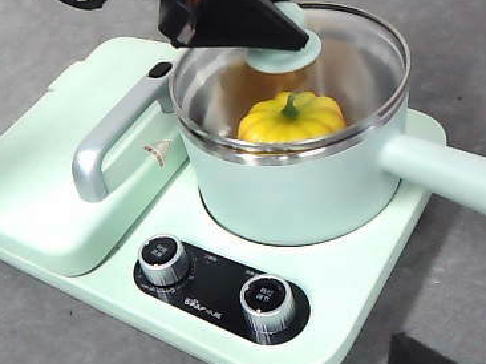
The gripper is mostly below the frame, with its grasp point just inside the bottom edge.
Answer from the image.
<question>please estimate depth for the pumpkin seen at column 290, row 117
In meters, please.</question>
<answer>0.434 m</answer>
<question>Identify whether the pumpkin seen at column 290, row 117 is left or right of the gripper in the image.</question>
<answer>right</answer>
